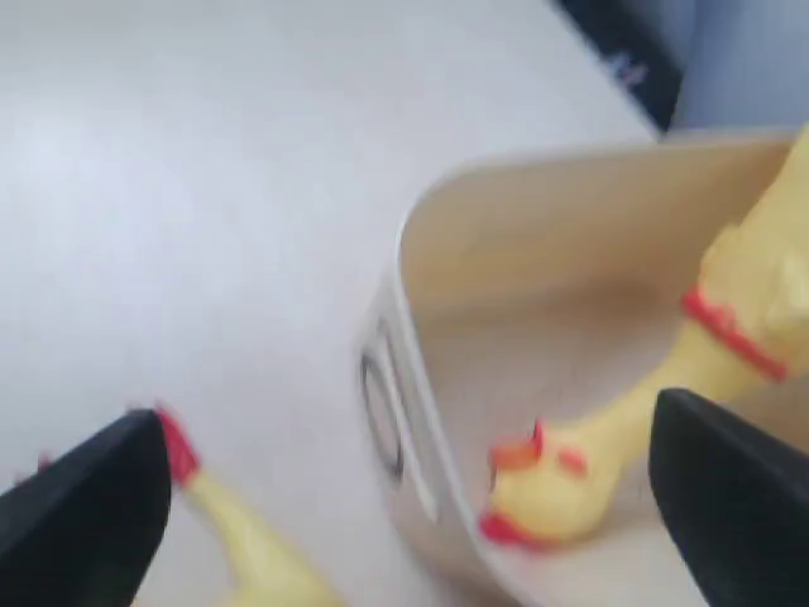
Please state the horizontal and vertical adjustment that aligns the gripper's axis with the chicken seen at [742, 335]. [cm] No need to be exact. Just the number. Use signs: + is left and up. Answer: (-15, -5)
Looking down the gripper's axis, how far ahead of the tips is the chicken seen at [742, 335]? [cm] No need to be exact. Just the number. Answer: 15
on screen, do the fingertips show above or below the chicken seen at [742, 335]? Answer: below
